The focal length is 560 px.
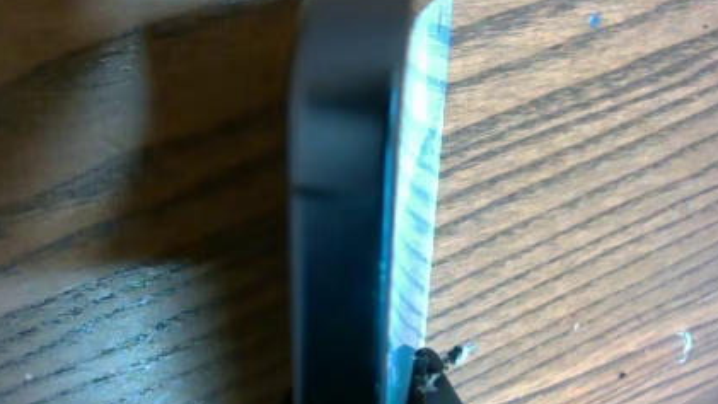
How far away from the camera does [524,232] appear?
0.458 feet

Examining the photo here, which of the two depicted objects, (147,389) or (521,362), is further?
(521,362)

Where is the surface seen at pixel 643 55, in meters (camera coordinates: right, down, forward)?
(0.069, -0.035, 0.135)

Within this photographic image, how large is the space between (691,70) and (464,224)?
7.5 centimetres

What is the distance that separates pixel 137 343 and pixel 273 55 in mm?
59

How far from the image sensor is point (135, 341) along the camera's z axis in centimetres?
10.3

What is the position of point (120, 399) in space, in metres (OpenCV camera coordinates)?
(-0.047, 0.039, 0.106)

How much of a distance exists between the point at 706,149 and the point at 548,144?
0.06 meters

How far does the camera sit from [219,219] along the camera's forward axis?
0.10 m

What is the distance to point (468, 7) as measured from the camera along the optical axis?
10.8cm

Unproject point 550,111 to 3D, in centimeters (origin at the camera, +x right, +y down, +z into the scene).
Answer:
(4.4, -2.1, 12.8)

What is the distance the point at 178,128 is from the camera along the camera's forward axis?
9.2cm

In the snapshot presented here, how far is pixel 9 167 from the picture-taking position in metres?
0.08

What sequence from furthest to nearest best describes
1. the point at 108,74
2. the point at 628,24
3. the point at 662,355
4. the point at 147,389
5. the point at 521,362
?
the point at 662,355
the point at 521,362
the point at 628,24
the point at 147,389
the point at 108,74

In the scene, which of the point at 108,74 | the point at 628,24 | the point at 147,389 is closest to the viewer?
the point at 108,74

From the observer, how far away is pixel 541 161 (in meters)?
0.13

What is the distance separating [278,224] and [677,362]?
171 millimetres

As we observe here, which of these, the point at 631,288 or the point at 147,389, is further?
the point at 631,288

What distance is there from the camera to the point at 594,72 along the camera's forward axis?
12.9cm

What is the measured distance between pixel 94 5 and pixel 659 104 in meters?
0.13

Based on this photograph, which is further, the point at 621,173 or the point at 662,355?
the point at 662,355

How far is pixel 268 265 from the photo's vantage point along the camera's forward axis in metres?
0.11

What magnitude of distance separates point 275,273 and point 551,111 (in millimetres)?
72
